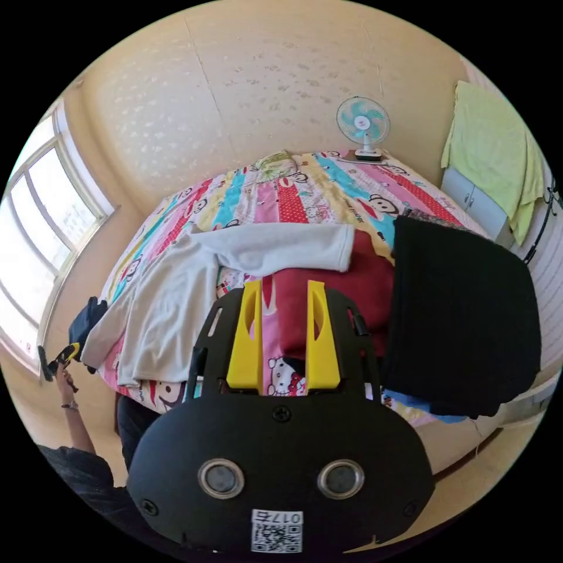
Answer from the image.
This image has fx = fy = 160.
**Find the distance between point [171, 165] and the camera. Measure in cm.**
158.2 centimetres

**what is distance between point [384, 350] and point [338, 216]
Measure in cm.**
71.4 centimetres

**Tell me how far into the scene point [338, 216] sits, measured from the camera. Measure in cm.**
79.1 centimetres

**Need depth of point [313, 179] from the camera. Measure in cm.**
114.9 centimetres

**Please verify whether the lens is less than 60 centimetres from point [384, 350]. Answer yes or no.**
yes

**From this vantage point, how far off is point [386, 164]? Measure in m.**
1.139 metres

